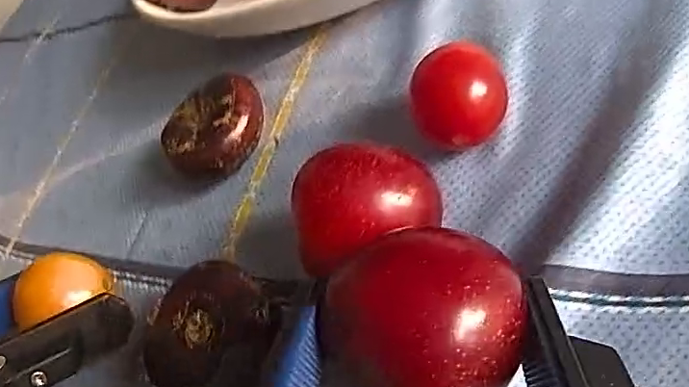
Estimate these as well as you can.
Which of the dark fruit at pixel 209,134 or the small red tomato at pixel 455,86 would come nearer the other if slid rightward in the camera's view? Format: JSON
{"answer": "the dark fruit"}
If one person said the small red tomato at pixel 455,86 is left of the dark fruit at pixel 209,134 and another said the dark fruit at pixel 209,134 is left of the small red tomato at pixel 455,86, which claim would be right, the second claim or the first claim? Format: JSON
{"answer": "the second claim"}
